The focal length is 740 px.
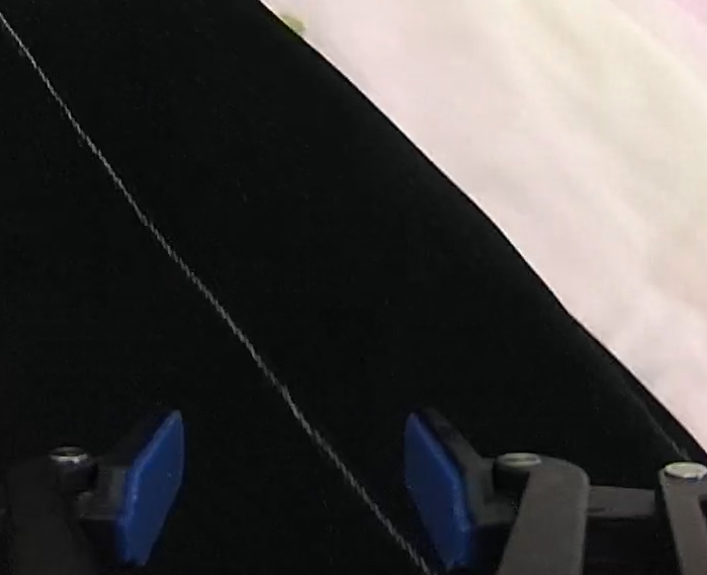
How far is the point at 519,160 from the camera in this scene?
0.751ft

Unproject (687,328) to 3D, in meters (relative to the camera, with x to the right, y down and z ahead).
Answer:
(0.102, 0.013, 0.216)

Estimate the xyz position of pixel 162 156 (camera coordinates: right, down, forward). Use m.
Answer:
(-0.054, -0.037, 0.208)

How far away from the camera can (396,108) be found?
229 millimetres

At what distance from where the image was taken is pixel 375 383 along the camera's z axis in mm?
179

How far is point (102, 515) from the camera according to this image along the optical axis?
87 mm

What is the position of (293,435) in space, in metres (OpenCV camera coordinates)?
(-0.014, 0.034, 0.174)

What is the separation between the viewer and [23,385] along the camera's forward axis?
0.553 feet

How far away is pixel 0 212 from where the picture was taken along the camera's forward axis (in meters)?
0.194

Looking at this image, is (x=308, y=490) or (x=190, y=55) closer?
(x=308, y=490)

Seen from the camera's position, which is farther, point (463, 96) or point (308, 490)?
point (463, 96)

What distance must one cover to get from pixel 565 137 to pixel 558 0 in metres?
0.061

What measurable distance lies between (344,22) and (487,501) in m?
0.184

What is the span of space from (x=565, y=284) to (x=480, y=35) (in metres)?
0.090

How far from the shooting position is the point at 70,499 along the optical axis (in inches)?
3.47

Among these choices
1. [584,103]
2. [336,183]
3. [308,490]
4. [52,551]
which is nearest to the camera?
[52,551]

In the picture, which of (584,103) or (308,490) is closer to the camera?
(308,490)

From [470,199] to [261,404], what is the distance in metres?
0.088

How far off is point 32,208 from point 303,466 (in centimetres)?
10.3

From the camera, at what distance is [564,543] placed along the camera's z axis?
77 millimetres

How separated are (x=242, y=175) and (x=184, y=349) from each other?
2.18 inches

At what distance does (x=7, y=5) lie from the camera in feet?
0.719

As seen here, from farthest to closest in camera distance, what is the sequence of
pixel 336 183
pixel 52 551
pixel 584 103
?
pixel 584 103 > pixel 336 183 > pixel 52 551
